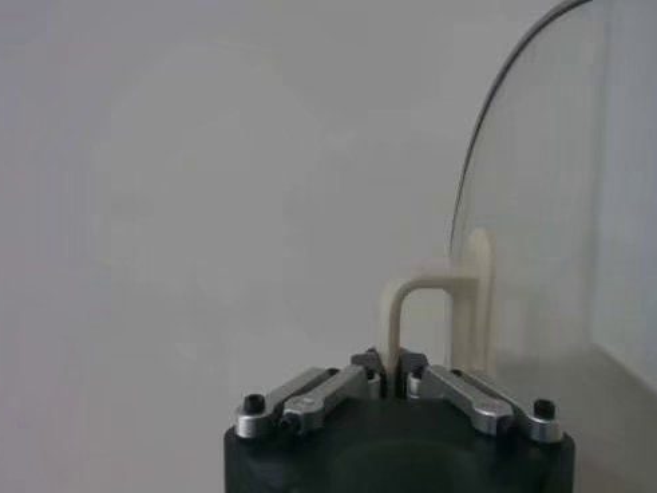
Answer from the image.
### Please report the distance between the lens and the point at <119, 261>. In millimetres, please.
642 millimeters

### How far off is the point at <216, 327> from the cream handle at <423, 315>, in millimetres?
296 millimeters

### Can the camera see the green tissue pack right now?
No

